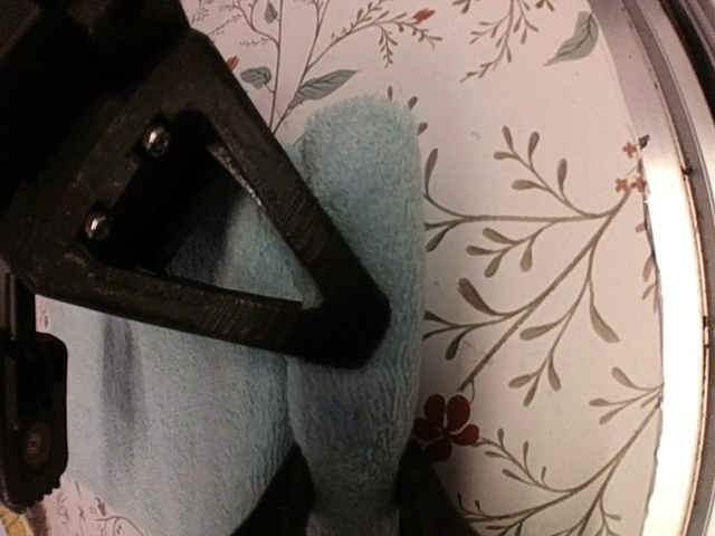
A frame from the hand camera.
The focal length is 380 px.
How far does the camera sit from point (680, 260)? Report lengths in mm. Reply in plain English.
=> Somewhere near 70mm.
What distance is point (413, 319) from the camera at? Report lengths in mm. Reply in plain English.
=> About 88mm from the camera.
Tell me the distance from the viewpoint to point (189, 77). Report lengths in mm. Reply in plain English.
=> Its depth is about 65mm.
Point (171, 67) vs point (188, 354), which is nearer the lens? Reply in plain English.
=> Should be point (171, 67).
